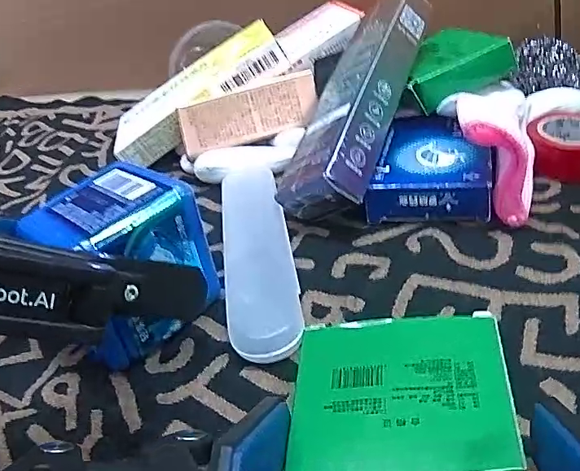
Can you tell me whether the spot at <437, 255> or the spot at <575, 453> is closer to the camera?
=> spot at <575, 453>
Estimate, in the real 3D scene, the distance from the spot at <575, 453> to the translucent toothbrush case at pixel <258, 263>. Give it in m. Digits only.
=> 0.142
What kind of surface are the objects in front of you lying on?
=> A dark patterned cloth
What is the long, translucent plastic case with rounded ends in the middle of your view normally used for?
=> Holding a toothbrush
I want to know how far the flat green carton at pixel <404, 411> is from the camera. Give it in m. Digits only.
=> 0.155
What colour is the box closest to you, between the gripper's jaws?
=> The box between the jaws is green.
